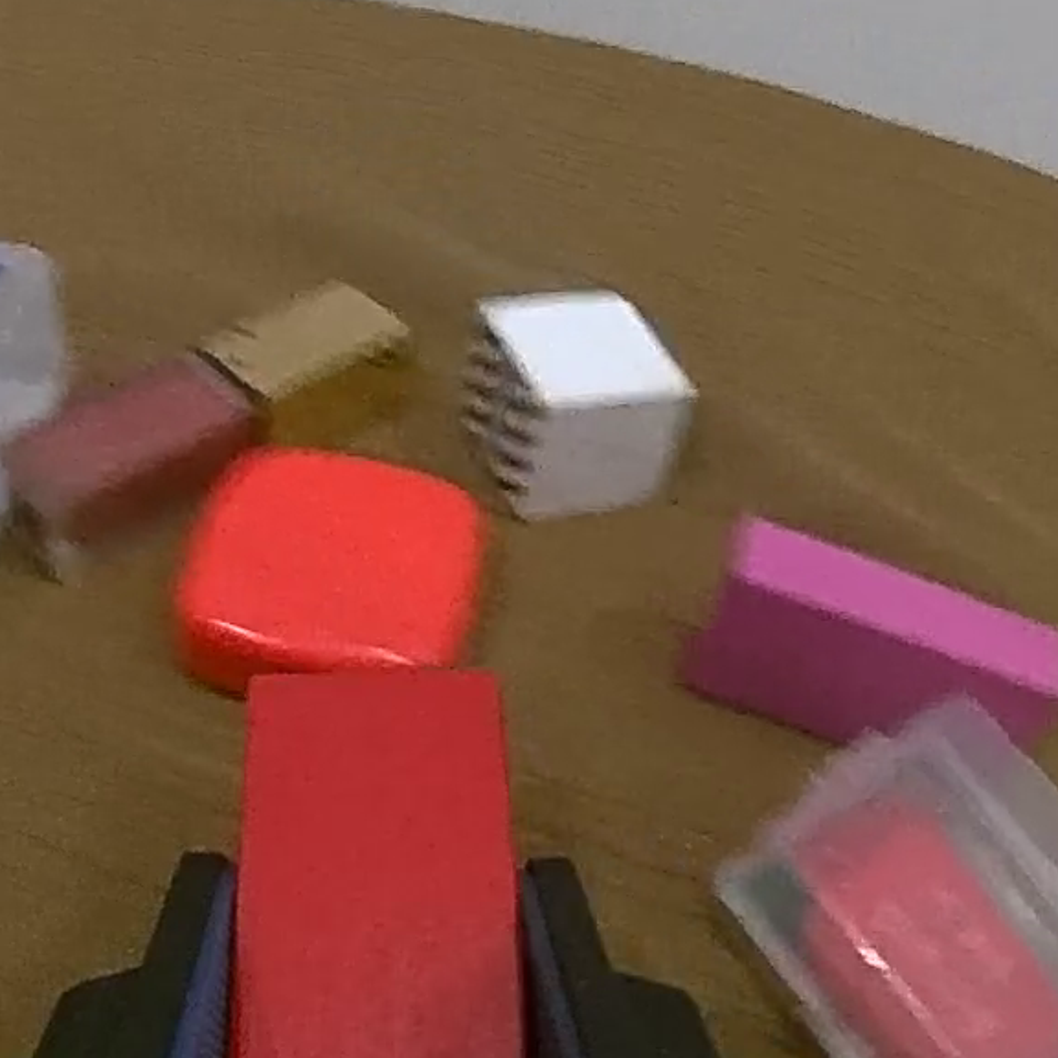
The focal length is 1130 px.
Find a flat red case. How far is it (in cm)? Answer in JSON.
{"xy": [333, 579], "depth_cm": 18.2}
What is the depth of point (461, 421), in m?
0.23
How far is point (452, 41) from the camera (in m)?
0.37
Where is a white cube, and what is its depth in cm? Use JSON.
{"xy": [586, 401], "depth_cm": 20.0}
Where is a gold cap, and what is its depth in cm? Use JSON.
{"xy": [316, 360], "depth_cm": 21.7}
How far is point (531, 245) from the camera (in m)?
0.29
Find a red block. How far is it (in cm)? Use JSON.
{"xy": [375, 934], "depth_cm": 11.2}
